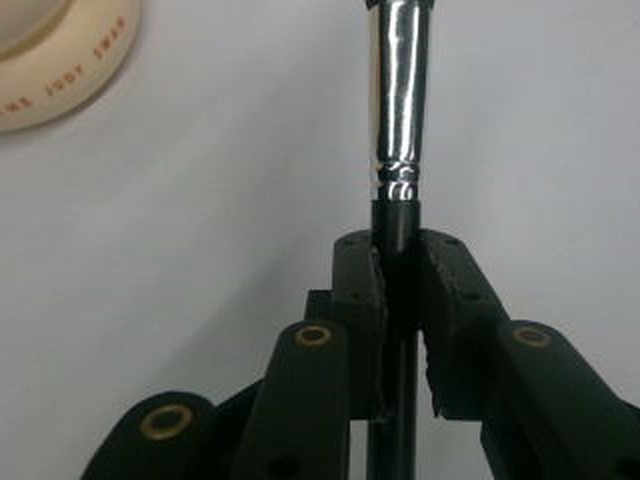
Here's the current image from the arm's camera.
- Using depth, how far is point <409, 371> from point <61, 235>?
Options: 0.060 meters | 0.091 meters | 0.138 meters | 0.039 meters
- 0.138 meters
- What's the camera's distance to point <243, 109>?
Options: 0.738 meters | 0.359 meters | 0.085 meters | 0.174 meters
- 0.174 meters
- Please determine how far apart point <1, 191> and point <543, 327> are.
Options: 0.766 meters | 0.187 meters | 0.378 meters
- 0.187 meters
- What's the camera's distance to point <573, 373>?
Options: 0.039 meters | 0.027 meters | 0.057 meters | 0.018 meters
- 0.057 meters
- Out of point <1, 191> and point <543, 327>, which one is the farther away?
Options: point <543, 327> | point <1, 191>
- point <1, 191>
